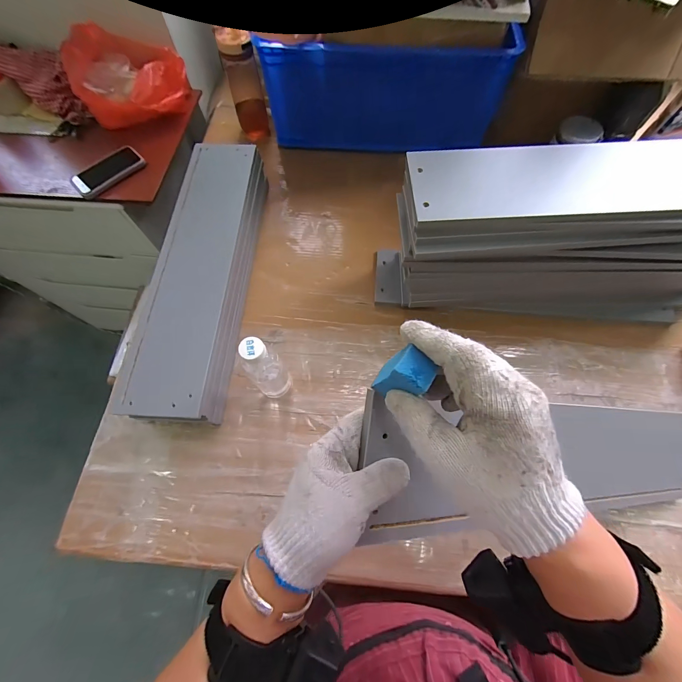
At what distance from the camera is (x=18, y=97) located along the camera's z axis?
0.79 meters

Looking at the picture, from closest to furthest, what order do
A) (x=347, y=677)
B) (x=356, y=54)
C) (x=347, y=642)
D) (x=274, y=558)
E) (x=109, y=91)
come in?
(x=274, y=558) < (x=347, y=677) < (x=347, y=642) < (x=356, y=54) < (x=109, y=91)

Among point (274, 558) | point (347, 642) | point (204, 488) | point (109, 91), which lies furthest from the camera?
point (109, 91)

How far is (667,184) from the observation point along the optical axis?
0.54 meters

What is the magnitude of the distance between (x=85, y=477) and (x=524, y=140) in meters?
1.14

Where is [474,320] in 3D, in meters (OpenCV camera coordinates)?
(0.272, -0.042, 0.632)

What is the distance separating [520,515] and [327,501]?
121 millimetres

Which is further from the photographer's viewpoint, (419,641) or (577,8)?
(577,8)

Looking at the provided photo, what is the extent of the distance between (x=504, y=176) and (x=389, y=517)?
0.67 meters

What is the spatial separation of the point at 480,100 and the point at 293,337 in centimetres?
64.8

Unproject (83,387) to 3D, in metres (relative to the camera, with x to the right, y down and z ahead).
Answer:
(-1.376, 0.246, 1.651)

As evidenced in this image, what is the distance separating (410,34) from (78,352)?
6.166 feet

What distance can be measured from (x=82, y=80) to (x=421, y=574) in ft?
3.82

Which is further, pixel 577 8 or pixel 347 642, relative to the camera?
pixel 577 8

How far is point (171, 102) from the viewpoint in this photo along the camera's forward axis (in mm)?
748

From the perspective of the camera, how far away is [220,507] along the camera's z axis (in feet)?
1.61

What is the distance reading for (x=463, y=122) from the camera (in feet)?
2.36

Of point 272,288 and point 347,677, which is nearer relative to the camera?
point 347,677

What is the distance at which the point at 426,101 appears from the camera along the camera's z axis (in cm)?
69.8

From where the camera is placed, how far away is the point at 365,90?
686 mm

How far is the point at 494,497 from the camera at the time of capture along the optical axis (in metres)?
0.17

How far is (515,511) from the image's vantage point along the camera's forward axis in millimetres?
168

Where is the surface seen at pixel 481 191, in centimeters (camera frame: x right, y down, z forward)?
(29.4, -31.2, 64.7)
